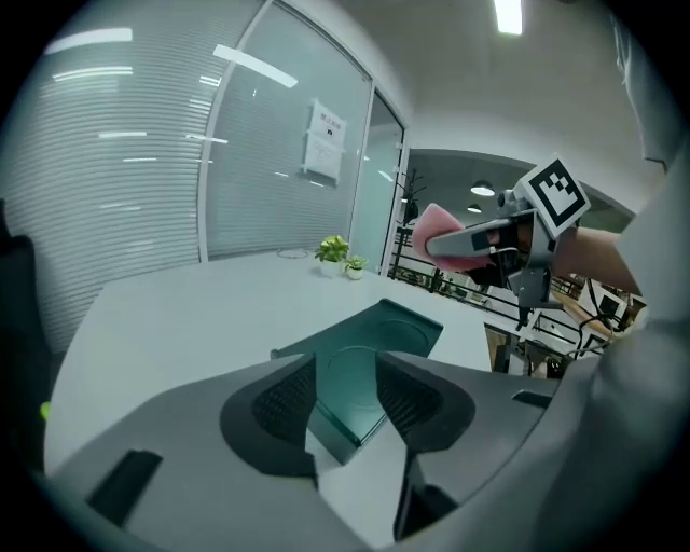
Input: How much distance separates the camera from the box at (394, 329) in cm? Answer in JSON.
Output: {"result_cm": 25.0}
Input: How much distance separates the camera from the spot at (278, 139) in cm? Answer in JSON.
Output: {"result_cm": 64.8}
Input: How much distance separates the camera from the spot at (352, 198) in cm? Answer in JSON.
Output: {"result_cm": 124.4}
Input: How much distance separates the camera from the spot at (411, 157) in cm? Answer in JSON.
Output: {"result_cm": 219.4}
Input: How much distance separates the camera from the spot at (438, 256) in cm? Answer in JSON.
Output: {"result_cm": 18.8}
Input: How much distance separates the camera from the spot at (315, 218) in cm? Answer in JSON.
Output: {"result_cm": 102.7}
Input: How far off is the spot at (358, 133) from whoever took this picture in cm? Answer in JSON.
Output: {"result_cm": 103.5}
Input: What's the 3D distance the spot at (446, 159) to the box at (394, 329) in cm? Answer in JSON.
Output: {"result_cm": 283.9}
